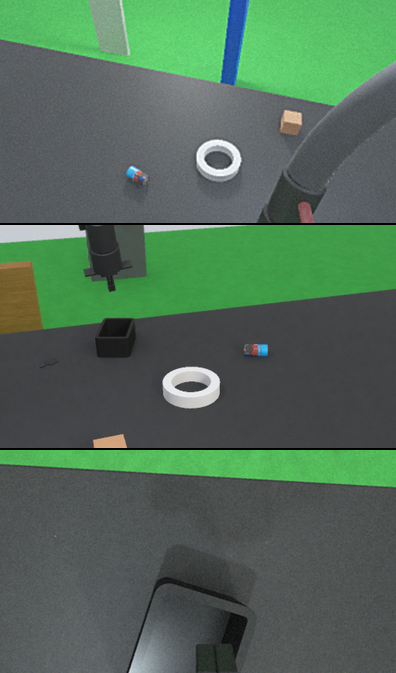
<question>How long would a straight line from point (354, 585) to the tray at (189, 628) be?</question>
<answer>around 6.0 inches</answer>
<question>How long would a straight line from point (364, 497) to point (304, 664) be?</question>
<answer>around 6.2 inches</answer>
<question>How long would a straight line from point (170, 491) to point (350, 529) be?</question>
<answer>around 6.3 inches</answer>
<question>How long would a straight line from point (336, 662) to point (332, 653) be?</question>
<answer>around 0.4 inches</answer>
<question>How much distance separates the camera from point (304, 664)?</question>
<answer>around 10.7 inches</answer>
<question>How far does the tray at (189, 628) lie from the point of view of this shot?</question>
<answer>around 10.0 inches</answer>
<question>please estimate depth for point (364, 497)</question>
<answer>around 10.8 inches</answer>
